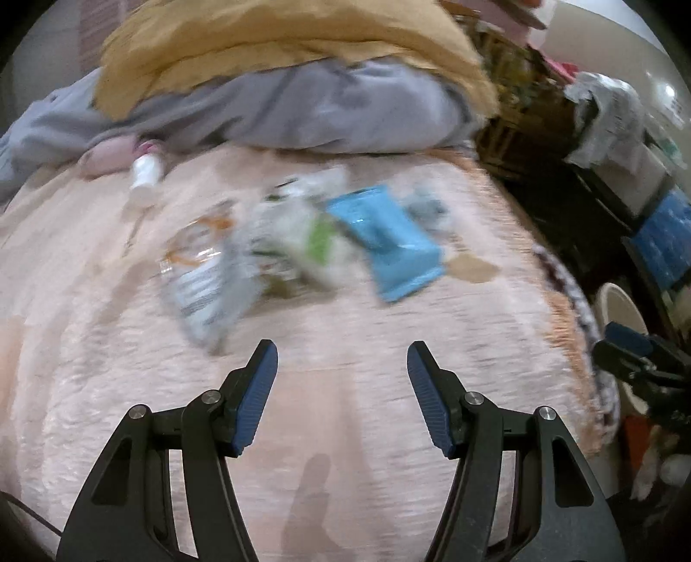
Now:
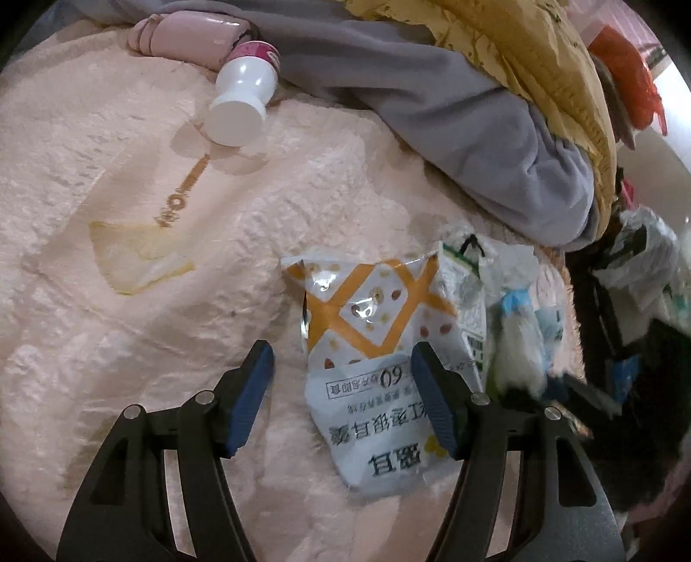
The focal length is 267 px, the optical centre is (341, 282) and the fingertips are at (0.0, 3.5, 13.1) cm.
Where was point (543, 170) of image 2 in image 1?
[345, 99]
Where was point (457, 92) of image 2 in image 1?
[264, 94]
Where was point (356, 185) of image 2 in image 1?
[210, 194]
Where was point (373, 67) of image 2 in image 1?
[211, 116]
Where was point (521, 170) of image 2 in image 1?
[317, 112]
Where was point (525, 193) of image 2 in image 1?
[329, 124]
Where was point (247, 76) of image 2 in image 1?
[141, 168]
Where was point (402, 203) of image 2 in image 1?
[256, 186]
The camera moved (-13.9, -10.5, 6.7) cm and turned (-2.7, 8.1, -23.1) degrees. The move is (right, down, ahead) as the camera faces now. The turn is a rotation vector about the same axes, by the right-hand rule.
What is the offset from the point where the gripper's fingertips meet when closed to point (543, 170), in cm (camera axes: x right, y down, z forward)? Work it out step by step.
Match in image 1: (345, 99)
Lens distortion: too large to triangulate
Estimated depth: about 17.7 cm
Right of the camera: about 18.7 cm
Down from the camera: about -10.3 cm
Offset = (right, down, depth) - fingertips = (18.7, -10.3, 17.7) - (0.0, 3.5, 13.1) = (18.7, -13.8, 4.6) cm
Between the fingers? no
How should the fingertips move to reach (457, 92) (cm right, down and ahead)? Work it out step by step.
Match in image 1: (264, 94)
Lens distortion: too large to triangulate
Estimated depth: about 17.8 cm
Right of the camera: about 10.4 cm
Down from the camera: about -17.1 cm
Offset = (right, down, depth) - fingertips = (10.4, -17.1, 17.8) - (0.0, 3.5, 13.1) = (10.4, -20.6, 4.7) cm
Between the fingers? no
